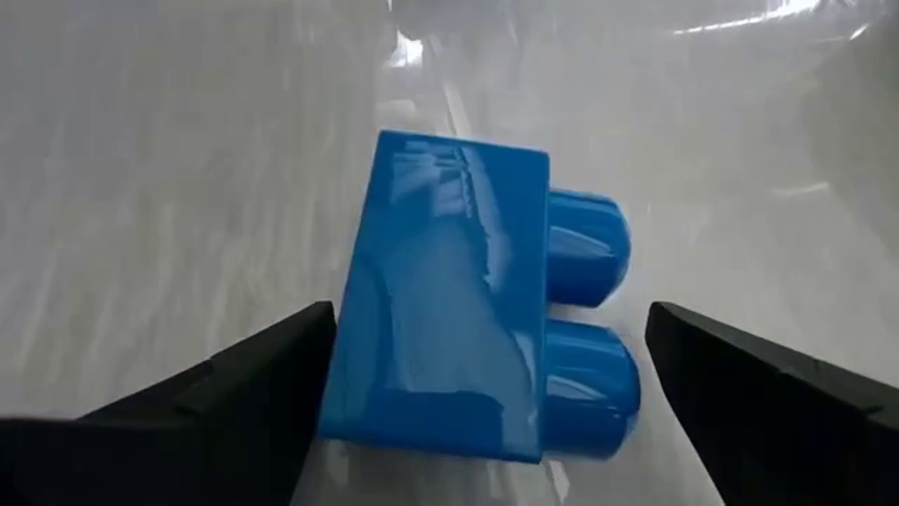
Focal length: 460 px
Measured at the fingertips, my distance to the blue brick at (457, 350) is 0.030 metres.
